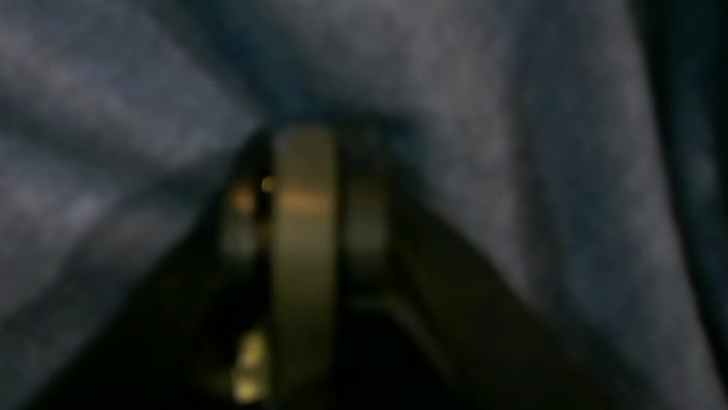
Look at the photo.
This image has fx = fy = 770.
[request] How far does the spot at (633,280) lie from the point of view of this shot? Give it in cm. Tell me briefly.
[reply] Looks like 11.3 cm.
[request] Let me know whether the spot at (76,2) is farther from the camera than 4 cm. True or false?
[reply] True.
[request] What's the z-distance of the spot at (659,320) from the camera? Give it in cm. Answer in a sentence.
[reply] I'd say 11.4 cm.
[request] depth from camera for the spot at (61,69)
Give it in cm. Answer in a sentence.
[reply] It's roughly 9.9 cm from the lens.
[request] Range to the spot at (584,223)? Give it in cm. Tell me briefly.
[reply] Roughly 11.3 cm.
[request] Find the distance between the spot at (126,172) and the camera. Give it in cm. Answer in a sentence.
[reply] The spot at (126,172) sits about 10.2 cm away.
